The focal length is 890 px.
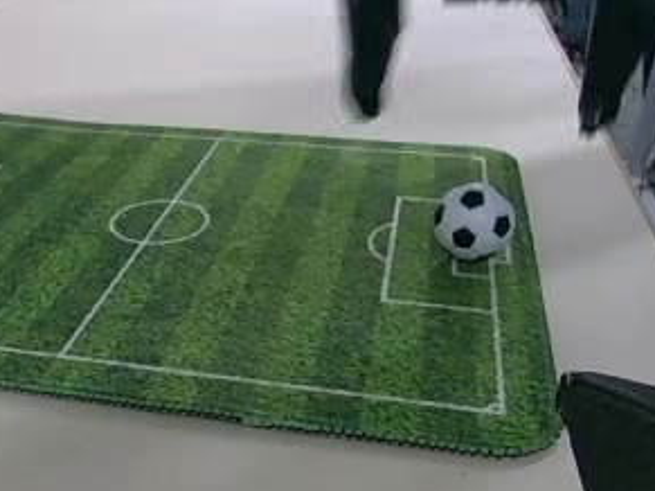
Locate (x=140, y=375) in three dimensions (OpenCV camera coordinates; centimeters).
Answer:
(-4.4, 3.1, 20.5)

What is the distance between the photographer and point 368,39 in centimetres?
28.5

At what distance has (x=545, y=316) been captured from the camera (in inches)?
9.54

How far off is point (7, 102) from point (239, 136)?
0.393ft

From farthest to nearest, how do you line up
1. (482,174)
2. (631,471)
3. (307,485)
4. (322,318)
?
(482,174), (322,318), (307,485), (631,471)

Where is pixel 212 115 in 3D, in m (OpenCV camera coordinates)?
(-0.051, -0.056, 0.389)

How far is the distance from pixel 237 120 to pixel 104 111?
60 mm

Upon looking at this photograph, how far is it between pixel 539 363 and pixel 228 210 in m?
0.120

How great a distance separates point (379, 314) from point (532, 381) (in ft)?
0.145

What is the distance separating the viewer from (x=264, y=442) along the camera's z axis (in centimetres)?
18.7

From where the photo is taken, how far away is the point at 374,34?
0.932 ft

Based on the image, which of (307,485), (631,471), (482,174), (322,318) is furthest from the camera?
(482,174)

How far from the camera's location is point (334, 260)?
10.52 inches

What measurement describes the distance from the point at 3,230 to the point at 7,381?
0.293ft

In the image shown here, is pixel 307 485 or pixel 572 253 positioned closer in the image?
pixel 307 485

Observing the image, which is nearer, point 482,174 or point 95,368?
point 95,368

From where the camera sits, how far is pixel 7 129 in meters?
0.364

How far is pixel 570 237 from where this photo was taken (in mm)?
292

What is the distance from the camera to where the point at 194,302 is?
9.35 inches

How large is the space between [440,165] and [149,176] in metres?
0.108

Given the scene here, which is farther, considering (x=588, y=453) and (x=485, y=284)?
(x=485, y=284)

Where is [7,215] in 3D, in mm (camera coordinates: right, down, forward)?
(-106, -11, 286)

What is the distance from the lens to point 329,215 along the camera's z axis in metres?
0.297
